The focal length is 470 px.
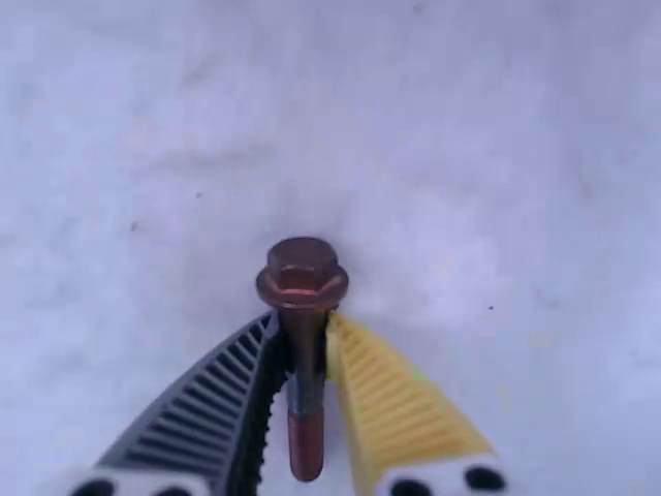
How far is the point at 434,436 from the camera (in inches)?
3.44

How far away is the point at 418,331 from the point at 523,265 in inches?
1.31

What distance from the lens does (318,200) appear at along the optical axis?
0.113 m

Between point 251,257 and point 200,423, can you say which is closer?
point 200,423

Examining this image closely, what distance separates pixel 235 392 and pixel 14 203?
0.217 ft

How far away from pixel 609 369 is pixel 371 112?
10.7 centimetres

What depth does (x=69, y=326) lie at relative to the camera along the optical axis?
0.386ft

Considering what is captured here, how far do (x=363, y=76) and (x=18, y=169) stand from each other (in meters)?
0.079

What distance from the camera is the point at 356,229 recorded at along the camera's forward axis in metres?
0.117

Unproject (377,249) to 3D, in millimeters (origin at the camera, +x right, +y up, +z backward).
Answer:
(12, 0, -120)

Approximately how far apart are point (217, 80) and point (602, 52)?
88 millimetres

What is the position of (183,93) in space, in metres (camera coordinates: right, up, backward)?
(-0.032, 0.034, -0.102)

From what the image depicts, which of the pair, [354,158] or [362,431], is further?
[354,158]

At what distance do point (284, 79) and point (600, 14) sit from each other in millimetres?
72

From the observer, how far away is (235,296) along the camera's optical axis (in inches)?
4.72

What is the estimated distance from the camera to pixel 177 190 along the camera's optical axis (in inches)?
4.28

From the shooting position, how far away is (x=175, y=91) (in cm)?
10.1

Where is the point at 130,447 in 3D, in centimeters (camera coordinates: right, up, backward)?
(-3.6, -3.5, -8.3)

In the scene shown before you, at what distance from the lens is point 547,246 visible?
0.124 meters

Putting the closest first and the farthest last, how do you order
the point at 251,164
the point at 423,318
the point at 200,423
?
the point at 200,423
the point at 251,164
the point at 423,318

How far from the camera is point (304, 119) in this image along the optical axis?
4.18 inches

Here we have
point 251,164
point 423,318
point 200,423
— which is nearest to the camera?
point 200,423

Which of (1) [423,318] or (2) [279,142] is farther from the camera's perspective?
(1) [423,318]
